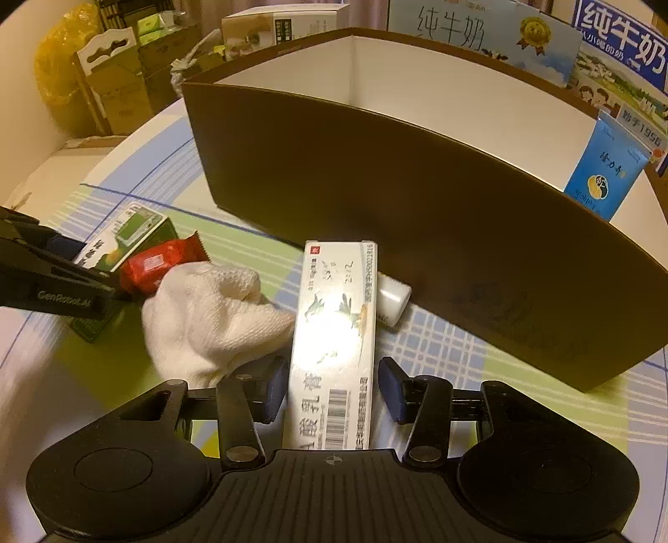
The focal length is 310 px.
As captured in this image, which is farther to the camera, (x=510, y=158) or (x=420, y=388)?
(x=510, y=158)

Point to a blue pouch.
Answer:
(603, 176)

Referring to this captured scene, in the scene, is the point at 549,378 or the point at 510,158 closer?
the point at 549,378

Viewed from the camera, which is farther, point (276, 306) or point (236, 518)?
point (276, 306)

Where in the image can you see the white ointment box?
[337, 330]

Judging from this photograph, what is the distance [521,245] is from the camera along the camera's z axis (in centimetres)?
12.2

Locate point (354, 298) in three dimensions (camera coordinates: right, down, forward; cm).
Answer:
(0.9, 0.4, 13.4)

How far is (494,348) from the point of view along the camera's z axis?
0.185 metres

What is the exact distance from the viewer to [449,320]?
0.637ft

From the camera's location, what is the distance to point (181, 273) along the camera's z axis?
0.156m

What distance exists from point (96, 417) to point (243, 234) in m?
0.179

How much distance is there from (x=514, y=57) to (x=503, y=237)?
37.2 cm

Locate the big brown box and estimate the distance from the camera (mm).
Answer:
(417, 201), 140 mm

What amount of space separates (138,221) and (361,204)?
0.176 meters

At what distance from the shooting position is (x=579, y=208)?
0.091m

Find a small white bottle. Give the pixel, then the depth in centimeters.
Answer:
(392, 300), 17.8 centimeters

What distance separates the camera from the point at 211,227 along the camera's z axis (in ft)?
0.806

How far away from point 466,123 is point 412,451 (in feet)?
1.167

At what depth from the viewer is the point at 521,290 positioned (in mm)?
140

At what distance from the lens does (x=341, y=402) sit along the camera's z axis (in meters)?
0.124

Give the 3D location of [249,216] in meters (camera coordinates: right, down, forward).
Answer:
(-0.066, -0.057, 0.235)
